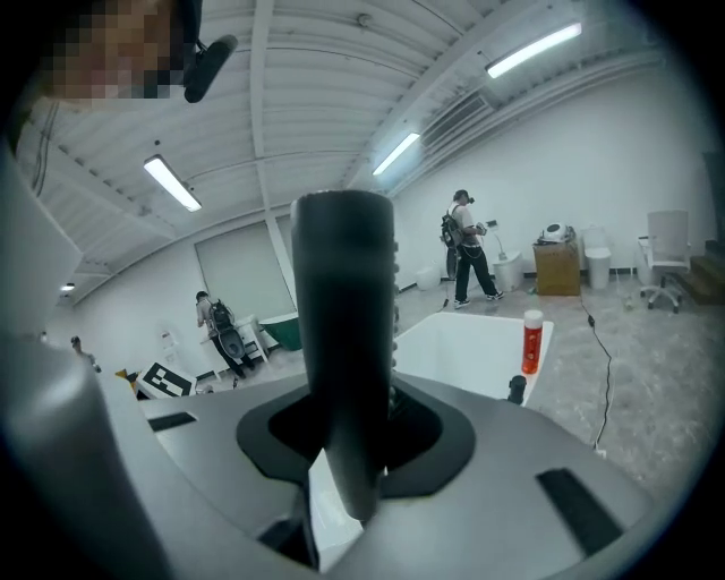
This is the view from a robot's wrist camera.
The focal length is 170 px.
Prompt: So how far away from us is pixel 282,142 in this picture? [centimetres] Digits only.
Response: 175.8

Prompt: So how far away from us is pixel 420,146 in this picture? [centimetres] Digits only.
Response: 260.7

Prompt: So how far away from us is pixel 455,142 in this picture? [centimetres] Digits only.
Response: 214.3

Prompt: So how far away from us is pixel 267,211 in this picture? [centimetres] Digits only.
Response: 318.1

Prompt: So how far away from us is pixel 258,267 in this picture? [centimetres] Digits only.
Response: 329.0

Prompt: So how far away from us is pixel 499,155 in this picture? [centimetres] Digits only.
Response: 197.0

